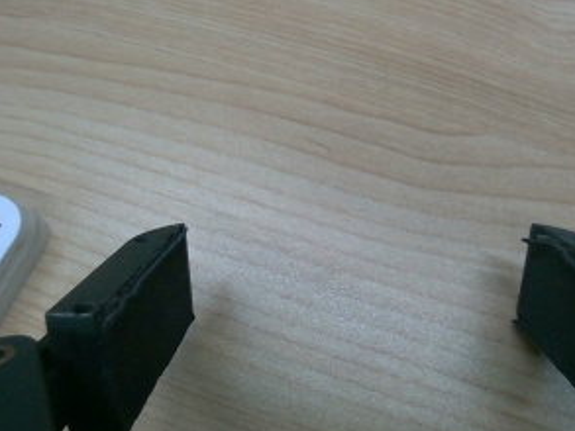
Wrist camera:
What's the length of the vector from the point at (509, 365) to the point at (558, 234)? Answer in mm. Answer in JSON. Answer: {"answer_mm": 36}
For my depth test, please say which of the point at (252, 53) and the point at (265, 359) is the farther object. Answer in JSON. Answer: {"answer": "point at (252, 53)"}
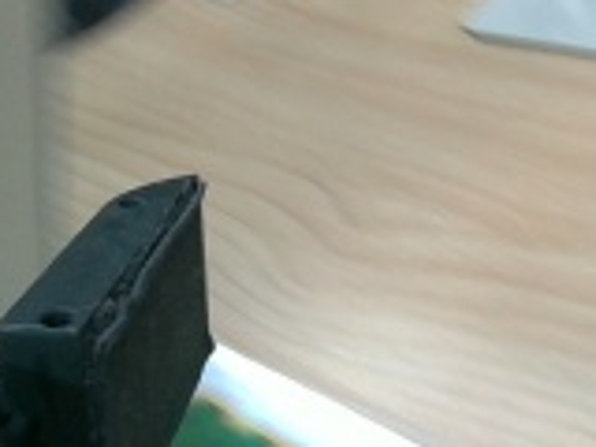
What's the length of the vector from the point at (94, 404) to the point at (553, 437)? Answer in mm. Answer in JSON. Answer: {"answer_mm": 137}
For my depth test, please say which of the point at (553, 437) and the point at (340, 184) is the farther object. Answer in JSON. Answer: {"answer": "point at (340, 184)"}
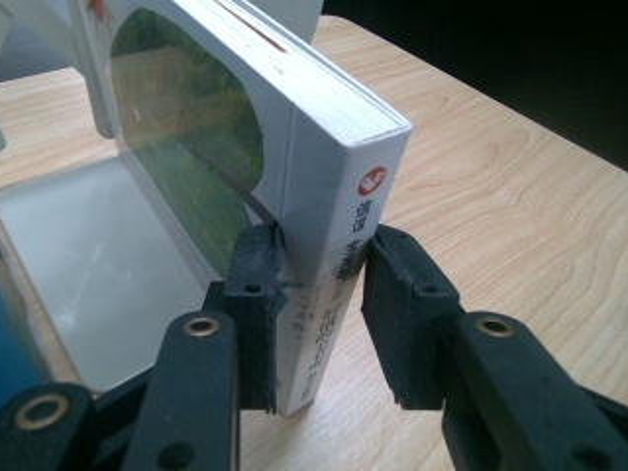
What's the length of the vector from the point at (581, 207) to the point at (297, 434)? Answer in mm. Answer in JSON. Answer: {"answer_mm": 244}
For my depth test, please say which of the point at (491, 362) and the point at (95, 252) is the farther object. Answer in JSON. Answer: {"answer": "point at (95, 252)"}
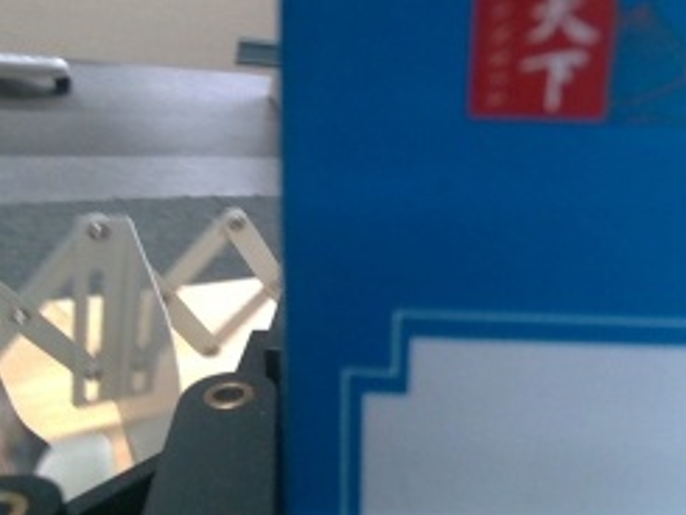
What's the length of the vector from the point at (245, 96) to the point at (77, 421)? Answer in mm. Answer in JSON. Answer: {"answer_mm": 1930}
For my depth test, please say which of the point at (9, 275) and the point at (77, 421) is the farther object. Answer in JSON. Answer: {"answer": "point at (9, 275)"}
